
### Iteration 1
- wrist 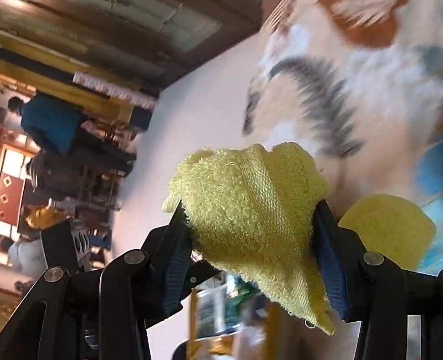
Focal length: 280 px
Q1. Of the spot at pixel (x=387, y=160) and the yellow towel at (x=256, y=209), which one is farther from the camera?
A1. The spot at pixel (x=387, y=160)

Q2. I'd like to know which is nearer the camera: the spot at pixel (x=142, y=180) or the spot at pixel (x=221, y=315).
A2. The spot at pixel (x=221, y=315)

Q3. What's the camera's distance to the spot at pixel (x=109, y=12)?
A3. 1.437 m

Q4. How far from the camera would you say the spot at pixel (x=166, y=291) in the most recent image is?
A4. 0.079 m

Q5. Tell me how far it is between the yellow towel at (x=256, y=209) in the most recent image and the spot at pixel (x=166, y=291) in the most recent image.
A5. 0.045 m


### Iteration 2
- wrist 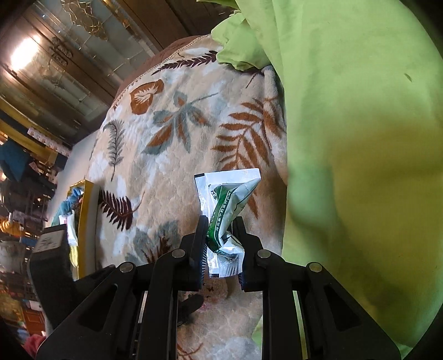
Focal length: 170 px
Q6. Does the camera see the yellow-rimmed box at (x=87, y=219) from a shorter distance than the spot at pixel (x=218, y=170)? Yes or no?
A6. No

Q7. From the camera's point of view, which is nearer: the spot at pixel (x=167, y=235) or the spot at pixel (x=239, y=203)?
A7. The spot at pixel (x=239, y=203)

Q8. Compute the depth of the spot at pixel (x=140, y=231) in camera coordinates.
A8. 0.248 m

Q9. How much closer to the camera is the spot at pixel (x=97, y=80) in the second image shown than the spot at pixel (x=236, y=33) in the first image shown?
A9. 0.500 m

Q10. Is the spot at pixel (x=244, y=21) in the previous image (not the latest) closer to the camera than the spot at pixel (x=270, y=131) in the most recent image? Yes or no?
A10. No

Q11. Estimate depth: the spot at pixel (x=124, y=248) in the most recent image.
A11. 0.247 m

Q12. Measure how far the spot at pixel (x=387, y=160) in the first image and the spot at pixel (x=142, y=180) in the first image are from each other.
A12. 2.397 m

